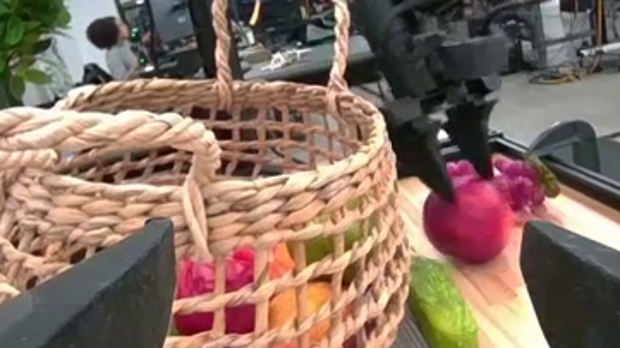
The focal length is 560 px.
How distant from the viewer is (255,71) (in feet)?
3.908

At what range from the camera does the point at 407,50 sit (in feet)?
1.602

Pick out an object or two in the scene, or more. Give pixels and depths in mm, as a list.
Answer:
- pomegranate (471, 220): 502 mm

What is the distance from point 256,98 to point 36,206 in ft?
0.817

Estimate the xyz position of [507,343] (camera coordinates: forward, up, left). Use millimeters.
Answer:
(406, -122, -143)

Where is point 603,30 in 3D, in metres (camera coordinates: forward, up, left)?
(4.614, 1.221, -2.485)

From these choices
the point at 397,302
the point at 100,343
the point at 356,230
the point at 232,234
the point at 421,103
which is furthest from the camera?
the point at 421,103

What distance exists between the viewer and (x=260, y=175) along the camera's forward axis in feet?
1.694

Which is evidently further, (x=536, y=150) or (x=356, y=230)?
(x=536, y=150)

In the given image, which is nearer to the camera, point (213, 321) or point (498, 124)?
point (213, 321)

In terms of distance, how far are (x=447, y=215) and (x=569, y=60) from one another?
4809 mm

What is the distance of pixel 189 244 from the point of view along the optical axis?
24.9 centimetres

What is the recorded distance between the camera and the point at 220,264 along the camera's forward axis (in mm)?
252

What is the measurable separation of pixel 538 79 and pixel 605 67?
528 millimetres

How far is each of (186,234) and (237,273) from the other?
0.108 feet

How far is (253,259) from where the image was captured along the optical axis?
0.864 feet

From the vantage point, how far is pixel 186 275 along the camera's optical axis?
26.6 cm

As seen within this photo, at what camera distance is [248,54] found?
1.405m
